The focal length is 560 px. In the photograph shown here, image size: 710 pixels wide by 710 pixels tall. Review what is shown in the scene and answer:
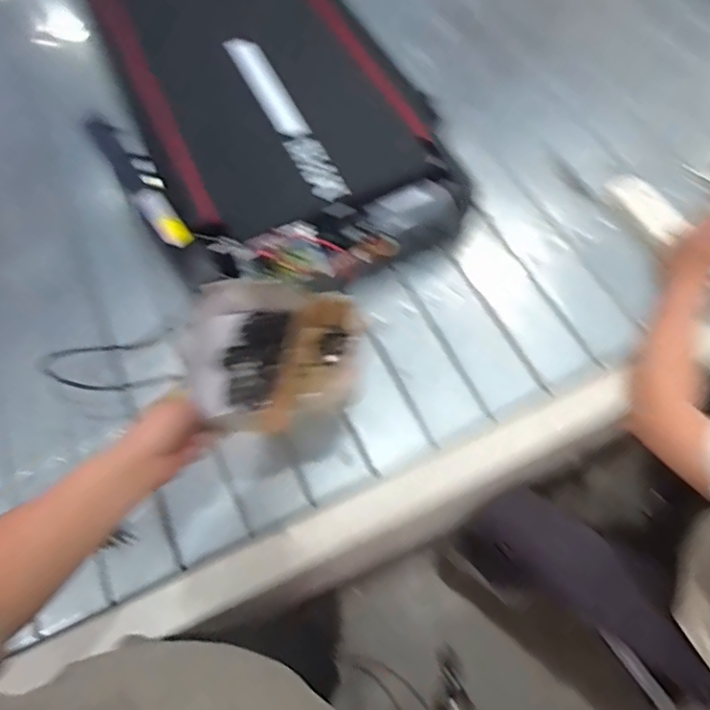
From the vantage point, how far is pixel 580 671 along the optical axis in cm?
140.8

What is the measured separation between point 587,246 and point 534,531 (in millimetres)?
846

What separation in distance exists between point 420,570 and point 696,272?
3.468 ft

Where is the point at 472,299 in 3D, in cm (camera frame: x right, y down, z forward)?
(21.3, -10.2, 101.3)

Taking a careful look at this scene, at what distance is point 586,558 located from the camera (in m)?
1.471

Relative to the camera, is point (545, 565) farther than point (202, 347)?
Yes

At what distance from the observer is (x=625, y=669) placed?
1.365 metres

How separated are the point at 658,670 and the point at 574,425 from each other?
877 millimetres

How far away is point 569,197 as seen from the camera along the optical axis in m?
1.110

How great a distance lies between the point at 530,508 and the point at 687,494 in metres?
0.384

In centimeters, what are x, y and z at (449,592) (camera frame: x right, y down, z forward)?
(26.3, 66.2, 155.6)

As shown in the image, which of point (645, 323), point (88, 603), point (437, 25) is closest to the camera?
point (88, 603)

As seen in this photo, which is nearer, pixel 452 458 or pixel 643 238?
pixel 452 458

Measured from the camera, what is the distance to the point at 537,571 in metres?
1.503

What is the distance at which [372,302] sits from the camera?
968mm

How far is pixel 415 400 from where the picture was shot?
91.9 centimetres

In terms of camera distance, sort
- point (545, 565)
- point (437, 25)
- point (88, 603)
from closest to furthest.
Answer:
point (88, 603) → point (545, 565) → point (437, 25)

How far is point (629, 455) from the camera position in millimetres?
1508

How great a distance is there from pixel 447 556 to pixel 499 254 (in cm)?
91.7

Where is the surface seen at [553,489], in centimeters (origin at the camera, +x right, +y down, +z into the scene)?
(54.8, 37.1, 154.2)

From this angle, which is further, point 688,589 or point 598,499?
point 598,499

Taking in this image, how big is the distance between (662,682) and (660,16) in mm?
1715

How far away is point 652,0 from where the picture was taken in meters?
1.542
